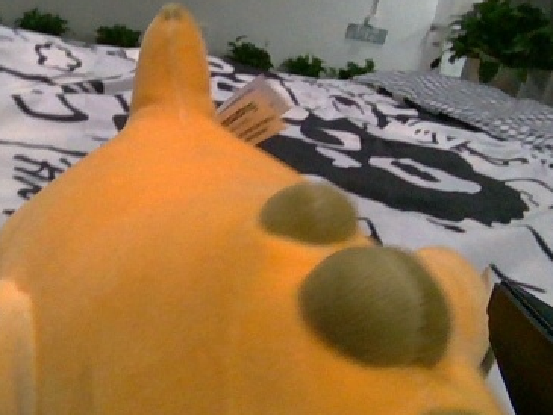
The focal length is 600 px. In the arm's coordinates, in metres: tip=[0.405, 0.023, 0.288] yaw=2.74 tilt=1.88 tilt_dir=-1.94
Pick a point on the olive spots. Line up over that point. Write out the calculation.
Olive spots: pixel (378, 306)
Spot straight below the gripper: (235, 302)
Gap right in the picture ≈ 0.017 m
Gap up in the picture ≈ -0.017 m
Picture right, in the arm's axes = (cos(yaw), sin(yaw)) = (cos(2.74), sin(2.74)) = (-0.920, 0.391)
Picture up, in the arm's axes = (-sin(yaw), cos(yaw)) = (-0.391, -0.920)
Move = gap right × picture right + gap up × picture up = 0.017 × (-0.920, 0.391) + (-0.017) × (-0.391, -0.920) = (-0.009, 0.022) m
Target = tip + move = (0.405, 0.023) + (-0.009, 0.022) = (0.396, 0.045) m
Distance to move = √((-0.009)² + 0.022²) = 0.024 m
Already lined up (within 0.02 m)? 0.024 ≥ 0.02, so no
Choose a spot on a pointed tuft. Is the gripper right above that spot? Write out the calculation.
Pointed tuft: pixel (173, 58)
Spot straight below the gripper: (235, 302)
Gap right in the picture ≈ -0.018 m
Gap up in the picture ≈ 0.149 m
Picture right, in the arm's axes = (cos(yaw), sin(yaw)) = (cos(2.74), sin(2.74)) = (-0.920, 0.391)
Picture up, in the arm's axes = (-sin(yaw), cos(yaw)) = (-0.391, -0.920)
Move = gap right × picture right + gap up × picture up = -0.018 × (-0.920, 0.391) + 0.149 × (-0.391, -0.920) = (-0.042, -0.144) m
Target = tip + move = (0.405, 0.023) + (-0.042, -0.144) = (0.363, -0.121) m
Distance to move = √((-0.042)² + (-0.144)²) = 0.150 m
Lined up (within 0.02 m)? 0.150 ≥ 0.02, so no
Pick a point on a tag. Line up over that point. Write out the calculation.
Tag: pixel (252, 108)
Spot straight below the gripper: (235, 302)
Gap right in the picture ≈ 0.018 m
Gap up in the picture ≈ 0.164 m
Picture right, in the arm's axes = (cos(yaw), sin(yaw)) = (cos(2.74), sin(2.74)) = (-0.920, 0.391)
Picture up, in the arm's axes = (-sin(yaw), cos(yaw)) = (-0.391, -0.920)
Move = gap right × picture right + gap up × picture up = 0.018 × (-0.920, 0.391) + 0.164 × (-0.391, -0.920) = (-0.081, -0.144) m
Target = tip + move = (0.405, 0.023) + (-0.081, -0.144) = (0.324, -0.121) m
Distance to move = √((-0.081)² + (-0.144)²) = 0.165 m
Already lined up (within 0.02 m)? 0.165 ≥ 0.02, so no
